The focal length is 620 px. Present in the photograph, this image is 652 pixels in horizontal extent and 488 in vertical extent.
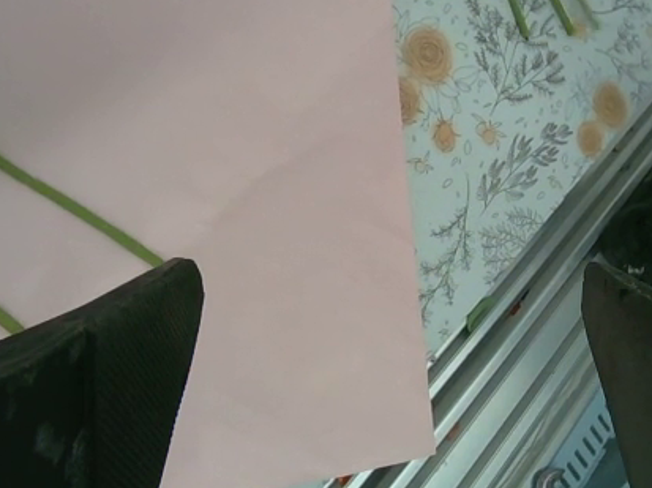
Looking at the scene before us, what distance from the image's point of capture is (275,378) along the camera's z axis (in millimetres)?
345

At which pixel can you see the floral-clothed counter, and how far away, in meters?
(517,131), 0.431 meters

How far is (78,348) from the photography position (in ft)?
0.324

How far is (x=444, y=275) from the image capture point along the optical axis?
39.6 cm

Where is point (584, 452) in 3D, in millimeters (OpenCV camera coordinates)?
(187, 151, 442)

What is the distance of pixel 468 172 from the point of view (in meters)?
0.409

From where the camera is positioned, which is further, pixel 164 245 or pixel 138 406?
pixel 164 245

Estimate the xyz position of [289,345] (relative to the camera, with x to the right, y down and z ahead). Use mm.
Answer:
(-19, 55, 349)

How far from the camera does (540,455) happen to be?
425 mm

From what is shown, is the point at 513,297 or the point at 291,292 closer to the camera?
the point at 291,292

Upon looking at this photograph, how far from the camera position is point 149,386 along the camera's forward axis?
0.125m

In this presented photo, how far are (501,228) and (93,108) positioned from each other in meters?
0.265

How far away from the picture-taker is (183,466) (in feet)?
1.057

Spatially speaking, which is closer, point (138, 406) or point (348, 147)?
point (138, 406)

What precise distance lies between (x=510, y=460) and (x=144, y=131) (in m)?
0.310

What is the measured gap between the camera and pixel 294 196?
354 mm

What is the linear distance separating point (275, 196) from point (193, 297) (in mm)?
203

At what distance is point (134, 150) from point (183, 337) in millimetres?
197
